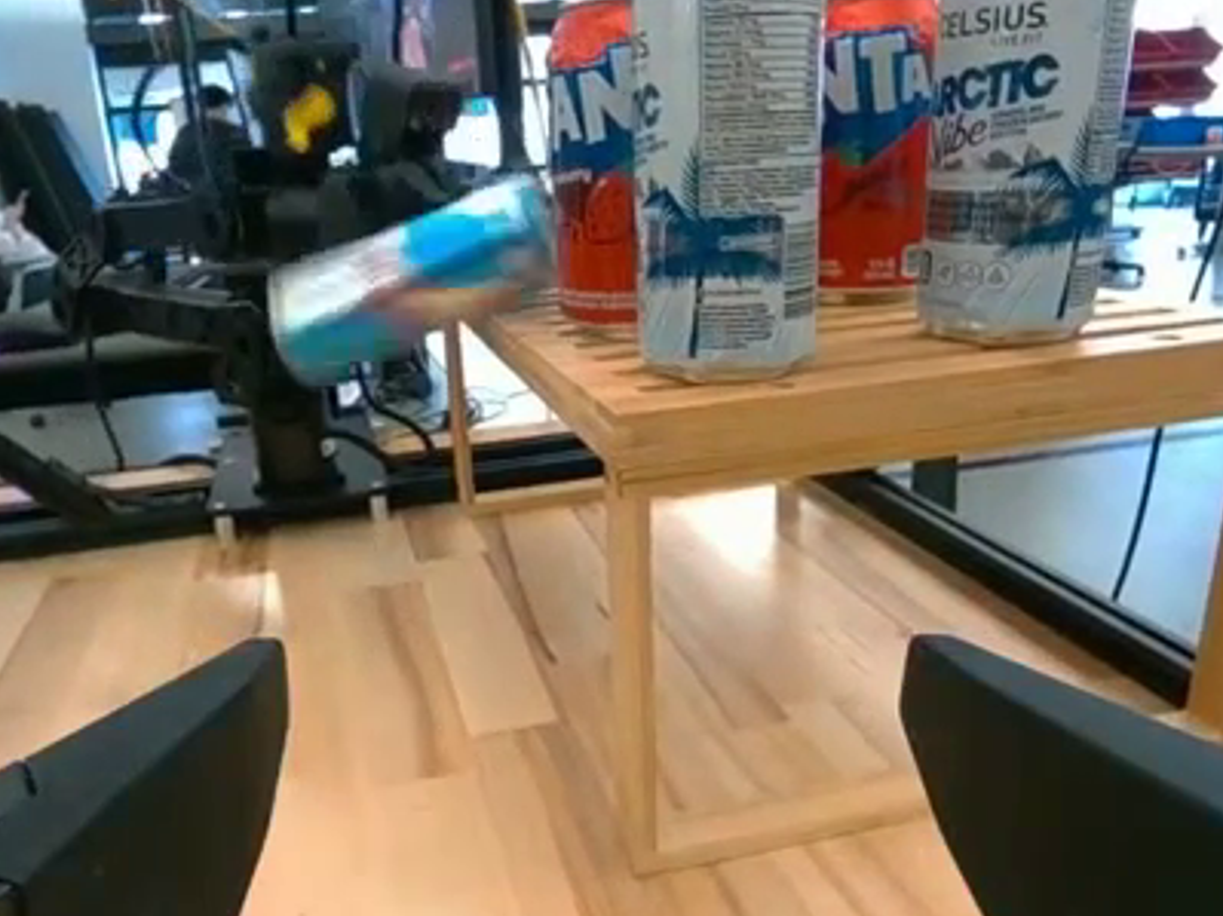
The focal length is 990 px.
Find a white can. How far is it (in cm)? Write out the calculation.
Location: (727, 1)
Endpoints: (636, 162), (816, 162)
Size in the image = 816 − 636 = 180 px
Actual size ≈ 5.3 cm
Depth = focal length × actual size ÷ size in the image = 990 × 5.3 ÷ 180 = 29.1 cm
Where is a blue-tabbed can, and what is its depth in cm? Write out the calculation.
Location: (360, 298)
Endpoints: (393, 226), (434, 329)
Size in the image = √((434 − 393)² + (329 − 226)²) = 111 px
Actual size ≈ 5.7 cm
Depth = focal length × actual size ÷ size in the image = 990 × 5.7 ÷ 111 = 50.8 cm
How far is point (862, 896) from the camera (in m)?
0.33
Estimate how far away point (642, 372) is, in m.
0.33
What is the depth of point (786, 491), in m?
0.69
